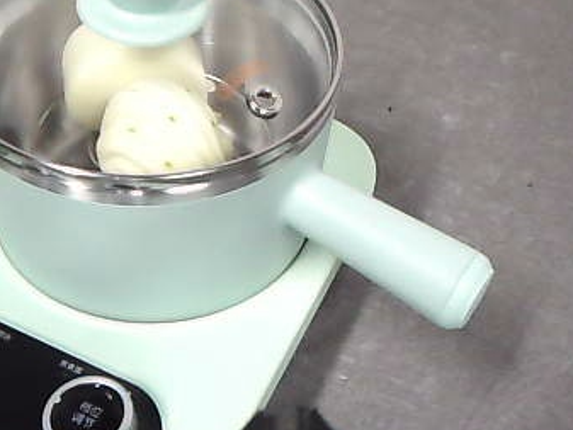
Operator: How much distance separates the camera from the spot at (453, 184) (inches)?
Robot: 18.8 in
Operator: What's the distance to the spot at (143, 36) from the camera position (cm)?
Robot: 29.2 cm
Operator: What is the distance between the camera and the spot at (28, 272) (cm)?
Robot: 33.1 cm
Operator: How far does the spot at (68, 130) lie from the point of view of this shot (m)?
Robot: 0.346 m
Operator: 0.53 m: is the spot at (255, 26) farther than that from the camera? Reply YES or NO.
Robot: NO
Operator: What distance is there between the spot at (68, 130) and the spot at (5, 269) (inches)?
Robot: 2.7 in
